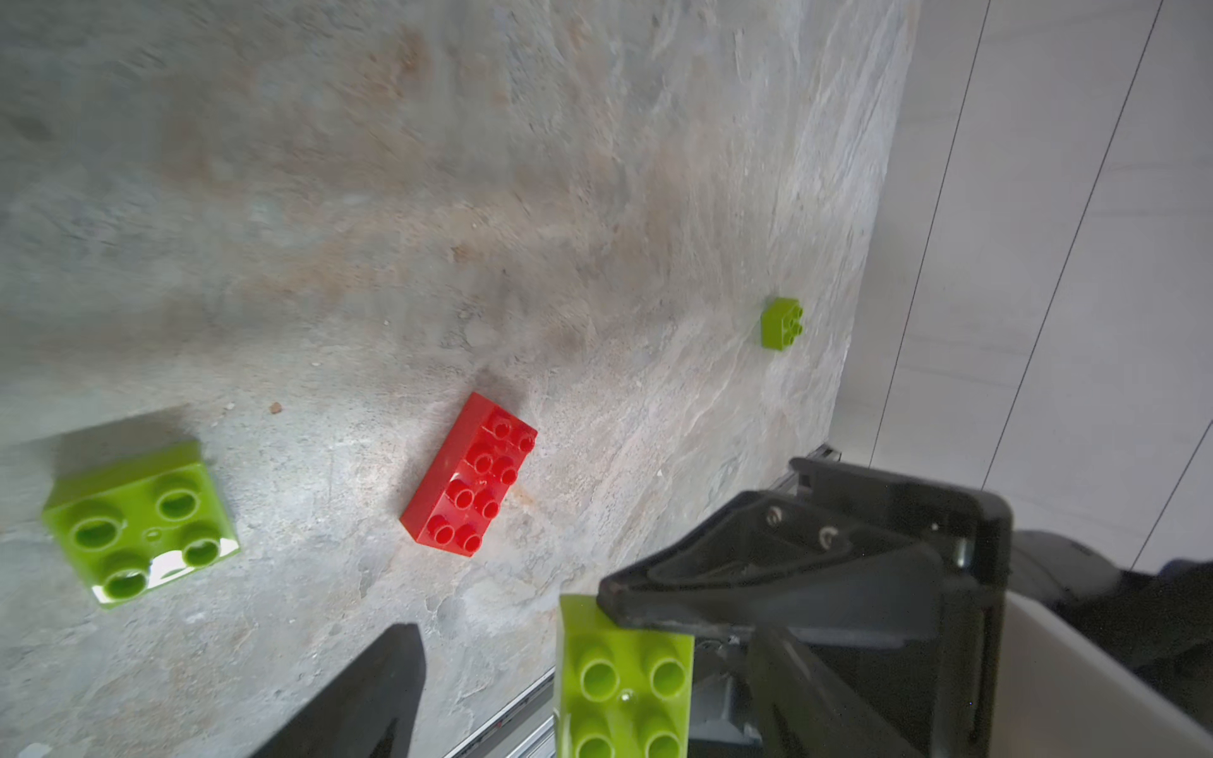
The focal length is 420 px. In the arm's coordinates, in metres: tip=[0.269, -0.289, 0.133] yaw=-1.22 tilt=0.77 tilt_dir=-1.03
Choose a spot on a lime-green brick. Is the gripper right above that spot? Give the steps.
Lime-green brick: at (623, 681)
Where the gripper would land: (570, 620)
Offset right in the picture: about 0.007 m
Offset up in the picture: about -0.014 m
Picture right, in the arm's axes = (cos(yaw), sin(yaw)) = (cos(-1.22), sin(-1.22)) = (0.344, -0.939)
Picture up, in the arm's axes = (-sin(yaw), cos(yaw)) = (0.939, 0.344)
Move = offset right * picture right + offset up * picture up = 0.007 * (0.344, -0.939) + (-0.014) * (0.939, 0.344) = (-0.011, -0.011) m
New position = tip + move = (0.269, -0.289) + (-0.011, -0.011) = (0.258, -0.300) m
Distance to move = sqrt((-0.011)^2 + (-0.011)^2) = 0.016 m
Lined up (within 0.02 m)? 0.016 < 0.02, so yes
